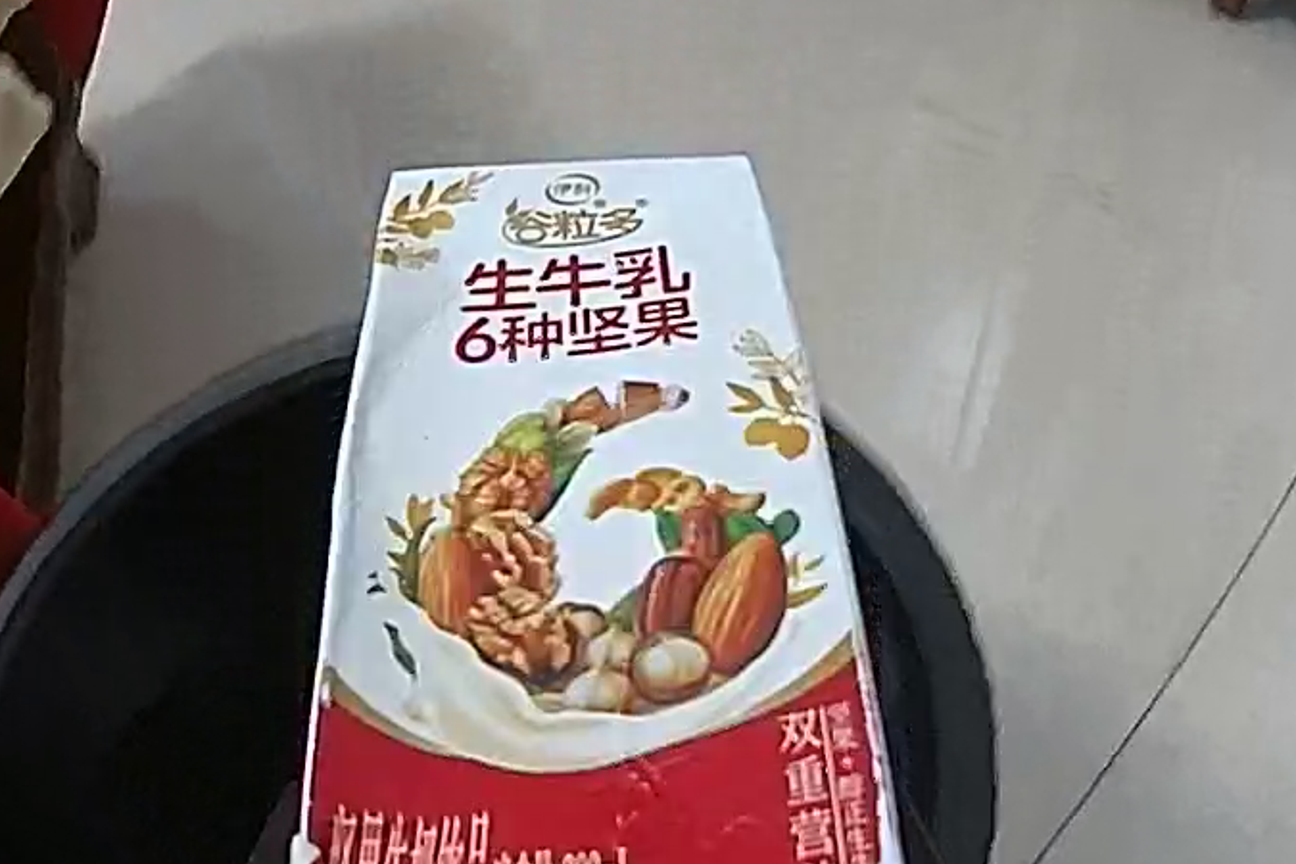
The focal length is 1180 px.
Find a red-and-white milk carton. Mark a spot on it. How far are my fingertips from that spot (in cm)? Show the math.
Where the fingertips would meet: at (598, 838), depth ≈ 12.9 cm
Red-and-white milk carton: at (584, 573), depth ≈ 11.3 cm
Ahead = object depth - fingertip depth = 11.3 - 12.9 = -1.6 cm
Right of the fingertips ≈ -0.2 cm
Down from the fingertips ≈ -3.1 cm
Total distance = √(ahead² + right² + down²) = √((-1.6)² + (-0.2)² + (-3.1)²) = 3.5 cm
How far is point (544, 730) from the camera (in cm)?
10.2
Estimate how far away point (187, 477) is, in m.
0.304
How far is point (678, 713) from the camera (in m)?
0.101
